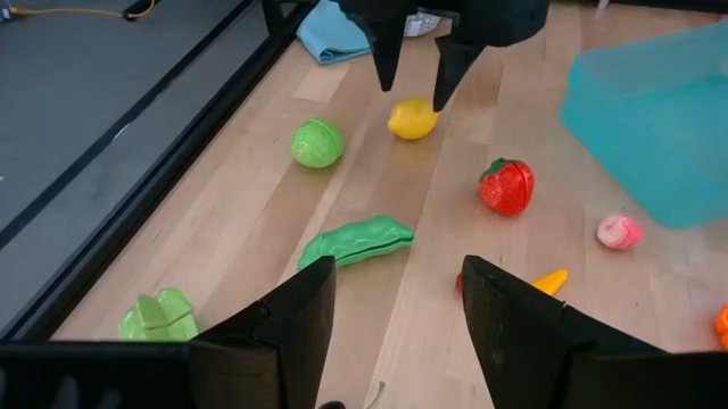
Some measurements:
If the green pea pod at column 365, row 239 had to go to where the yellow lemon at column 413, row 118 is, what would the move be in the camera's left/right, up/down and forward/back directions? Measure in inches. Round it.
2 inches right, then 4 inches up, then 3 inches forward

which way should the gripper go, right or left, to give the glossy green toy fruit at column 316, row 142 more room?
right

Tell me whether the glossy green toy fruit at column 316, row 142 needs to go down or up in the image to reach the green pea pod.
down

